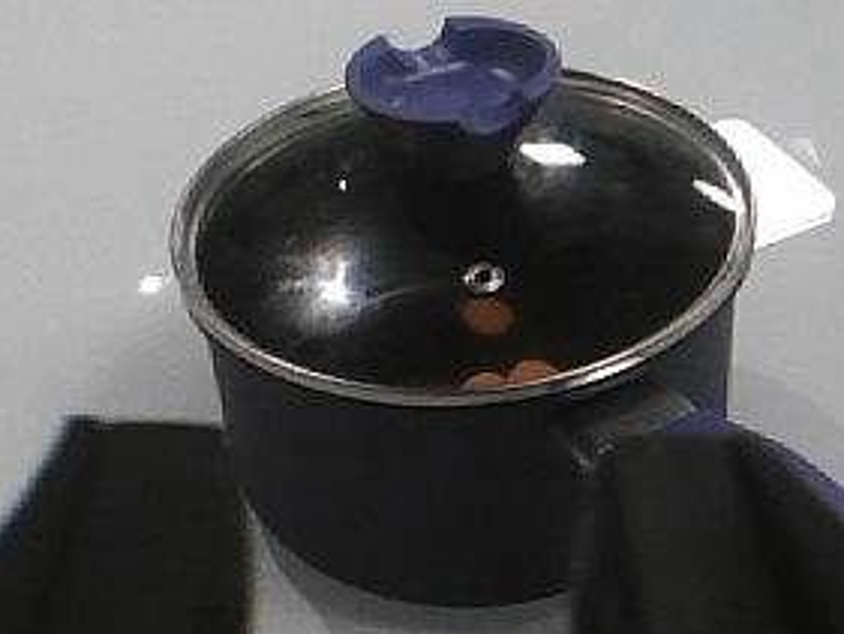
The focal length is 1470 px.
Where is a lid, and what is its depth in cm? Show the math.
Location: (409, 241)
Edge pixels: (181, 211), (749, 211)
Size in the image = 749 - 181 = 568 px
Actual size: about 16.9 cm
Depth = focal length * actual size / size in the image = 1470 * 16.9 / 568 = 43.7 cm
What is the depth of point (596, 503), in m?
0.104
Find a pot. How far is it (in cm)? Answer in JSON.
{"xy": [464, 268], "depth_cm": 40.3}
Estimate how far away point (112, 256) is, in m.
0.580
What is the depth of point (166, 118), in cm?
67.1
